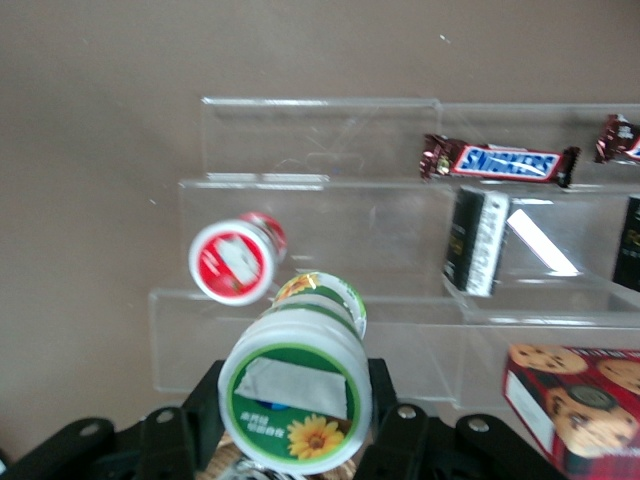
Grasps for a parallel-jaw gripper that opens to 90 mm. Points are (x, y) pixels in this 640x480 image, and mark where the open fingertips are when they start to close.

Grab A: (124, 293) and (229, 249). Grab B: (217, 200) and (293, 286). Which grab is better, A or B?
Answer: B

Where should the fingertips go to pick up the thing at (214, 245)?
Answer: [[204, 214], [276, 297]]

